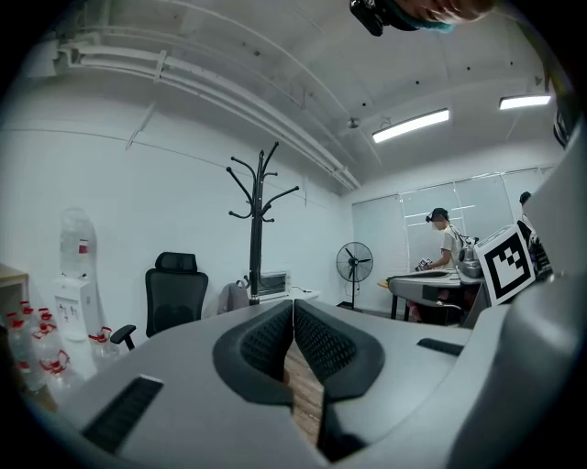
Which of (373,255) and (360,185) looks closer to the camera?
(373,255)

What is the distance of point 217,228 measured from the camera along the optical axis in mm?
1382

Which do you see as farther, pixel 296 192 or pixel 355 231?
pixel 355 231

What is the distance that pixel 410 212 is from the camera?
2.291 m

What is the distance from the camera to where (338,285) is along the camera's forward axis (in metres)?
2.865

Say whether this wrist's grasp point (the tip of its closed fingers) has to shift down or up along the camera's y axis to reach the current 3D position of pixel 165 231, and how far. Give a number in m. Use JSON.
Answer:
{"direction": "up", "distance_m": 0.067}

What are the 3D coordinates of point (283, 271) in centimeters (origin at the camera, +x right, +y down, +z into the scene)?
(-9.2, 38.3, 133.3)

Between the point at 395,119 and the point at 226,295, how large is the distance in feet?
12.467

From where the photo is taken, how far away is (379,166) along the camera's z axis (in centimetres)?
282.6

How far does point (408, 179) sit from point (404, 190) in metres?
0.283

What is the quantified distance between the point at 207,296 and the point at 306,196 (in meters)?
2.158

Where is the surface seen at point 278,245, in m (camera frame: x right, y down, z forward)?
(-0.206, 0.184, 1.911)

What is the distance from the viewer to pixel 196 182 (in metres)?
1.255

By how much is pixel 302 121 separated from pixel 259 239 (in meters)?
2.758

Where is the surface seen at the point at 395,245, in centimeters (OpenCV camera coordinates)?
(205.4, 26.5, 240.8)

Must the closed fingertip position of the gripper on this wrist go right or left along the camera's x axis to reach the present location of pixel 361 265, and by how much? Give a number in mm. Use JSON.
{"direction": "right", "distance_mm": 1387}

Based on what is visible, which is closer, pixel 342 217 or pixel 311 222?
pixel 311 222

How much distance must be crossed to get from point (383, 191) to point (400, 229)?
91.2 cm

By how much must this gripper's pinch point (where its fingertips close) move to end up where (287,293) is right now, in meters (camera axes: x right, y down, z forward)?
(-0.066, 0.577, 1.253)

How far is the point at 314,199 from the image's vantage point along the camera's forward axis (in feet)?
8.679

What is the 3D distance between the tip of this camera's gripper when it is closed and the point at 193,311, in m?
1.289

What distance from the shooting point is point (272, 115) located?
4.534 feet

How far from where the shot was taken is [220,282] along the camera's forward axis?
52.06 inches

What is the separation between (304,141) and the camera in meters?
1.873

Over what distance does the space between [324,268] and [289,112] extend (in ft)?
9.841

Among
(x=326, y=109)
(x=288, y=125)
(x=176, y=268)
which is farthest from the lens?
(x=326, y=109)

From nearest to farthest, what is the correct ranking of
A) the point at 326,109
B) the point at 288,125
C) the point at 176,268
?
the point at 176,268, the point at 288,125, the point at 326,109
